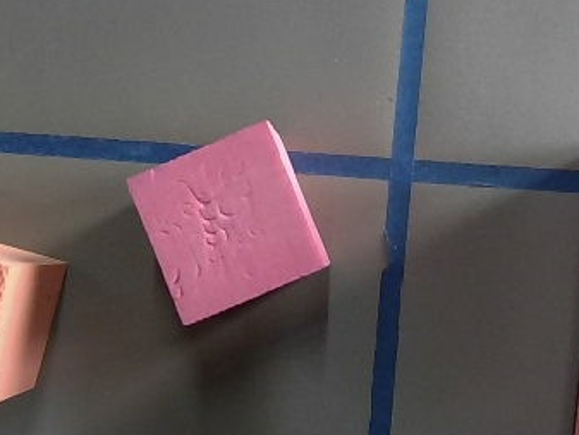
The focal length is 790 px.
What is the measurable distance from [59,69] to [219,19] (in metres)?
0.078

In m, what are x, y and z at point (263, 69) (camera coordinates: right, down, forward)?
(-0.012, -0.067, 0.364)

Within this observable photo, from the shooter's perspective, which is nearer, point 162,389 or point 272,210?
point 272,210

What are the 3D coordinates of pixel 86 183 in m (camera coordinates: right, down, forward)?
(-0.094, -0.016, 0.369)

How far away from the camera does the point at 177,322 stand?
1.193 ft

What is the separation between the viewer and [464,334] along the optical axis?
0.353 meters

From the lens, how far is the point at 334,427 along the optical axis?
35.6 centimetres

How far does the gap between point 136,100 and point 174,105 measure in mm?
18

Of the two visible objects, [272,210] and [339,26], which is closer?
[272,210]

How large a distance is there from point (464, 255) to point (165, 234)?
13.5 centimetres

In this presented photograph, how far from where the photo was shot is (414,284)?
355 mm

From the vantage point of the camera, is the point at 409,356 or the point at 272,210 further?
the point at 409,356

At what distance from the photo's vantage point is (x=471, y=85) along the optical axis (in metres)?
0.356

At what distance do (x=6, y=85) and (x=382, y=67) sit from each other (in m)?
0.174

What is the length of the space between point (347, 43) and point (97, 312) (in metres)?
0.168

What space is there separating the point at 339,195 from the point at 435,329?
0.243 feet

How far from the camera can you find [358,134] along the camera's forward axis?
360 mm

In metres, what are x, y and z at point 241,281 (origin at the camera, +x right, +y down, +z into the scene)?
(-0.018, 0.024, 0.304)

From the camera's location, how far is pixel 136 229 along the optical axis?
1.203 feet

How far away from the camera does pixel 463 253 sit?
0.354 m

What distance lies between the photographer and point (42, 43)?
37.3 cm
